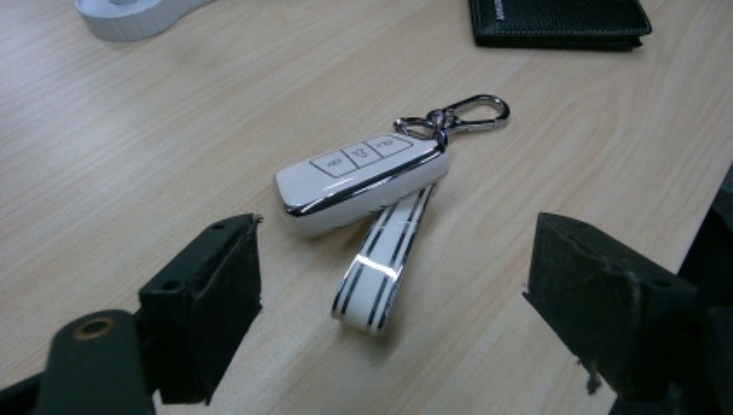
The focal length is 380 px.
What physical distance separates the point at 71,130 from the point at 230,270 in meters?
0.169

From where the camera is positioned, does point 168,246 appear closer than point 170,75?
Yes

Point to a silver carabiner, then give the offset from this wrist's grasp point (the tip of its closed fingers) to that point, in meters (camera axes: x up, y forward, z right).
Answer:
[460, 114], offset (0.055, 0.077, 0.038)

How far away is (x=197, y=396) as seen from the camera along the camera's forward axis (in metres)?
0.068

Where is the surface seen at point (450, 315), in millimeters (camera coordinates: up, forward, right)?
(-39, 135, 30)

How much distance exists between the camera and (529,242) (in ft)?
0.494

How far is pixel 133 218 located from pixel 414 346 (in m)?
0.126

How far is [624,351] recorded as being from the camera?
0.065m

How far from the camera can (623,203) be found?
0.161 m

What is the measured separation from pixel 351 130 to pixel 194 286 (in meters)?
0.131

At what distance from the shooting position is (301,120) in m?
0.189

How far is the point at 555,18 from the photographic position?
0.217 m

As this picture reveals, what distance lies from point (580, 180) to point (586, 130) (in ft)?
0.112

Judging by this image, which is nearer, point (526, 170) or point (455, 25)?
point (526, 170)

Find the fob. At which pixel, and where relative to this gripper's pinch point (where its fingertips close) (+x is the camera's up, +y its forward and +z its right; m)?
(363, 177), offset (0.018, 0.021, -0.011)

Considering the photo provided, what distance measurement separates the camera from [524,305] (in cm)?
13.6

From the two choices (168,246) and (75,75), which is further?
(75,75)

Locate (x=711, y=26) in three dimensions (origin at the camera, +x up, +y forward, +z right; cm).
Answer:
(11.2, 23.2, 21.4)

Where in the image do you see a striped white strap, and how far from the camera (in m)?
(377, 265), 0.124 m

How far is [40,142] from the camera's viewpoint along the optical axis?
7.22 inches
